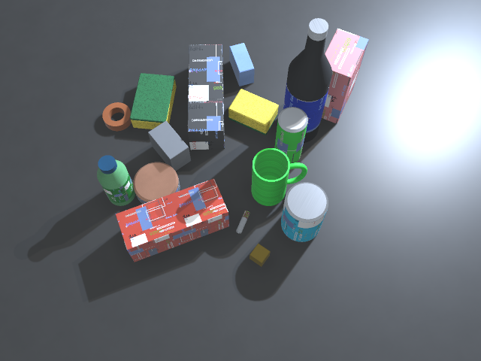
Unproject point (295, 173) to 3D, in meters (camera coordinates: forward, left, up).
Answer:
(1.060, -0.108, 0.014)

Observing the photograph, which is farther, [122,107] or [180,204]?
[122,107]

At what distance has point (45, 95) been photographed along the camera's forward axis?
44.83 inches

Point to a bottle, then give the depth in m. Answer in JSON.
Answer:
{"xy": [310, 77], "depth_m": 0.905}

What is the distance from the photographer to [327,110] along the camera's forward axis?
1.08m

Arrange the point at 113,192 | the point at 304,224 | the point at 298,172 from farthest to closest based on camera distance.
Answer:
the point at 298,172 → the point at 113,192 → the point at 304,224

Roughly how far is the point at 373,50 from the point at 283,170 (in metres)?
0.39

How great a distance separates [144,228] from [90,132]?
28.0cm

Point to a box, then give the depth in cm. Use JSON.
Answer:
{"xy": [170, 146], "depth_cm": 102.1}

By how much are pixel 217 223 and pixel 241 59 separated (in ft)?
1.17

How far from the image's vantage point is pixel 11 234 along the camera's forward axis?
3.308 feet

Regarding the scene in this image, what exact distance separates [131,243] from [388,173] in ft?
1.67

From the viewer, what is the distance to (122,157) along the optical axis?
3.529 ft

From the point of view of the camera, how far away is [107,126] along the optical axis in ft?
3.60

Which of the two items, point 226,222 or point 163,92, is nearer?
point 226,222

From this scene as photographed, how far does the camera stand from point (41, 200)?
1037 mm

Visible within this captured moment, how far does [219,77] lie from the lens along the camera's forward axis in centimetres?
106.9

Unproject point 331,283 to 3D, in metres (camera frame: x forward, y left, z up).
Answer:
(0.968, -0.163, -0.183)

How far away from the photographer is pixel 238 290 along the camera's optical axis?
962mm
